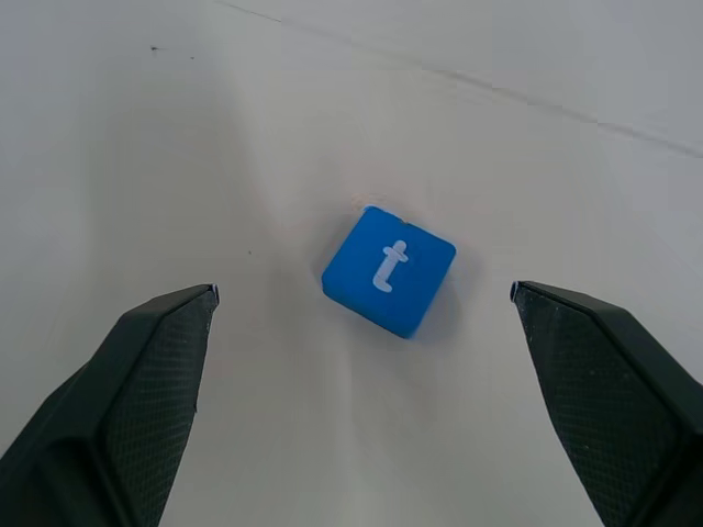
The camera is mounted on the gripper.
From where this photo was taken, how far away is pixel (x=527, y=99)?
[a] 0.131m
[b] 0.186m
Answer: [b] 0.186m
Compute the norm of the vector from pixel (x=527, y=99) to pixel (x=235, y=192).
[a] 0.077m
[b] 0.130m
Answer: [b] 0.130m
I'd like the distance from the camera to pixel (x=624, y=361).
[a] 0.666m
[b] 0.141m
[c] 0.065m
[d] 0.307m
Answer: [c] 0.065m
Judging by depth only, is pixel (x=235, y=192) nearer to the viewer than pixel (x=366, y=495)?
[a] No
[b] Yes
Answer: [a] No
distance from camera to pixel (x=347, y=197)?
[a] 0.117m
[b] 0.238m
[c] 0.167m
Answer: [c] 0.167m
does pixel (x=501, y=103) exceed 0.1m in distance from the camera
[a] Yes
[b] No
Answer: [a] Yes
